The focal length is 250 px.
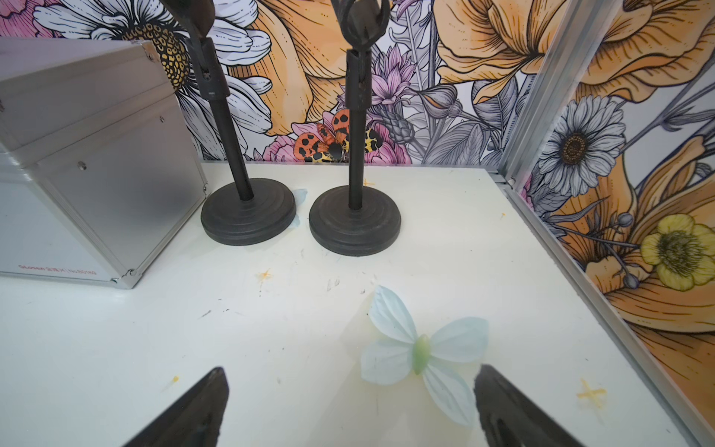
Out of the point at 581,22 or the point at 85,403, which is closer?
the point at 85,403

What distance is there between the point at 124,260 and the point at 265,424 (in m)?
0.190

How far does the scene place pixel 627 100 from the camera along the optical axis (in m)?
0.288

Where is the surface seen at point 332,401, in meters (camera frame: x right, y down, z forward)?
(-0.013, 0.111, 0.178)

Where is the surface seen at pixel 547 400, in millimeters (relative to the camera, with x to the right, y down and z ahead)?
(142, 112, 180)

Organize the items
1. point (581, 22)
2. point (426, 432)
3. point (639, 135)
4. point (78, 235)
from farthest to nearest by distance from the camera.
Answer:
point (581, 22) → point (639, 135) → point (78, 235) → point (426, 432)

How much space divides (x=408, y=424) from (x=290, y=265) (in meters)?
0.167

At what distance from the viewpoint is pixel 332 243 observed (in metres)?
0.277

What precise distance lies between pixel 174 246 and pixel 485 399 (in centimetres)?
31.3

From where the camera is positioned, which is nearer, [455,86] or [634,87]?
[634,87]

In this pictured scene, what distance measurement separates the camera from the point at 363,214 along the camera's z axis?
298mm

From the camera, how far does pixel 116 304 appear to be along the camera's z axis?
8.95 inches

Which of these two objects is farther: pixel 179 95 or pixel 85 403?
pixel 179 95

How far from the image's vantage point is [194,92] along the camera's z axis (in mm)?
376

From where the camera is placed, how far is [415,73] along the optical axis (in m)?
0.372

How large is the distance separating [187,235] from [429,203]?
0.306 metres

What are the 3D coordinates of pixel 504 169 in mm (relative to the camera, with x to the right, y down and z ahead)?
(273, -107, 446)

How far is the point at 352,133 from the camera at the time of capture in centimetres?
24.4

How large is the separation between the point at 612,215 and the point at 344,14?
0.362 m

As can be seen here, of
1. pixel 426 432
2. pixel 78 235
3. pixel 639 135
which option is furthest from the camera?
pixel 639 135

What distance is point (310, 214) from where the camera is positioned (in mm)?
306

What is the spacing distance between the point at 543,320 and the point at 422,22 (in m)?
0.363

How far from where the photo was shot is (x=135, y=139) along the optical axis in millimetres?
230
